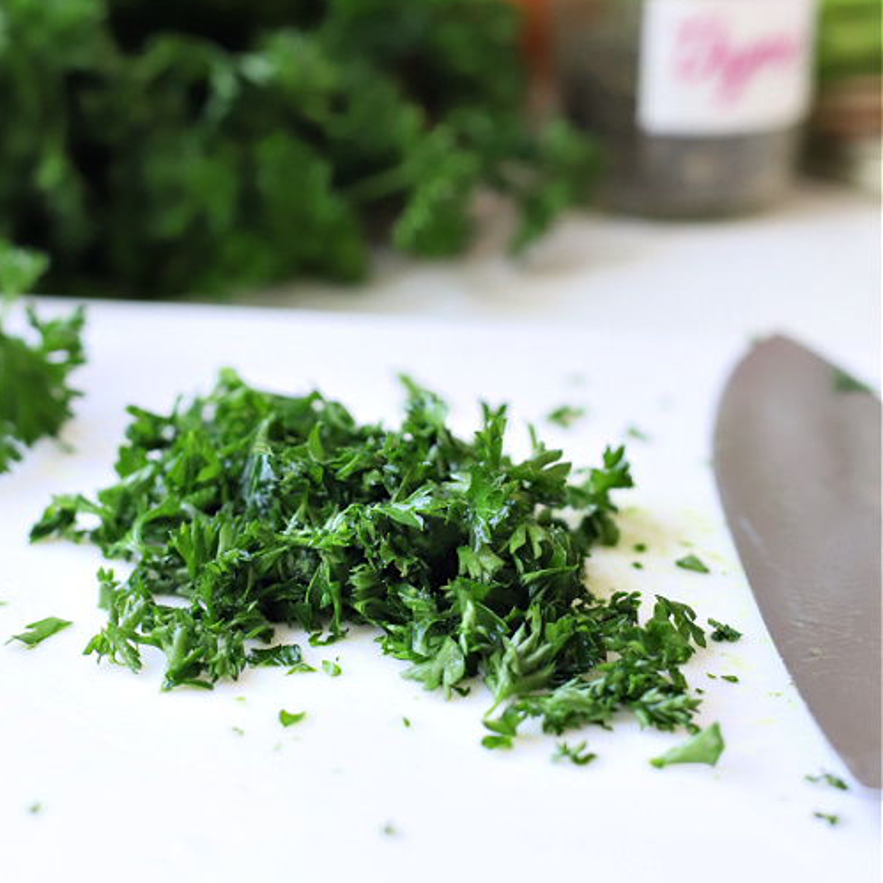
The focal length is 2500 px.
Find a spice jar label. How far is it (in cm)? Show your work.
Position in the image: (726, 57)
Opposite edges: (639, 85), (814, 27)
Apparent size = √((814 - 639)² + (85 - 27)²) = 184 px
True size ≈ 4.6 cm
Distance = focal length · true size / apparent size = 2500 · 4.6 / 184 = 62.5 cm
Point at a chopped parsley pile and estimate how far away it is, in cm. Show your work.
Position in the image: (377, 556)
Opposite edges: (59, 498), (701, 630)
Apparent size = √((701 - 59)² + (630 - 498)²) = 655 px
True size ≈ 11.5 cm
Distance = focal length · true size / apparent size = 2500 · 11.5 / 655 = 43.9 cm
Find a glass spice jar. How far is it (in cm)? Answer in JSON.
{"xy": [687, 4], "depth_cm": 62.5}
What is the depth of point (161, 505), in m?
0.454
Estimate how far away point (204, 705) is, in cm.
42.2
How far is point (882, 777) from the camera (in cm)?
40.5
